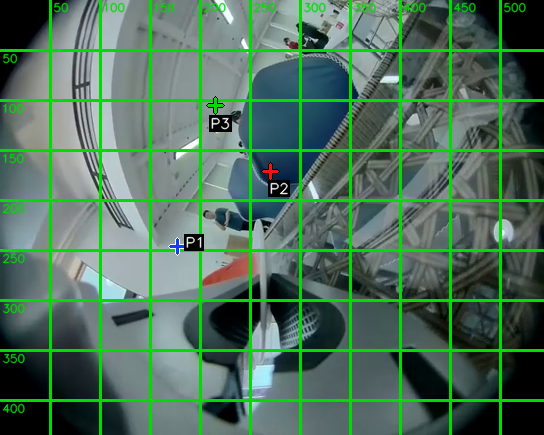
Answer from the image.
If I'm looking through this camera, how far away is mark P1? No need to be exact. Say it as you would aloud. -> two thousand seven hundred twenty-three millimetres
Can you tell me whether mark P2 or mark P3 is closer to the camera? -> mark P2
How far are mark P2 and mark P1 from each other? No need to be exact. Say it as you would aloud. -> three thousand three hundred seventy-five millimetres
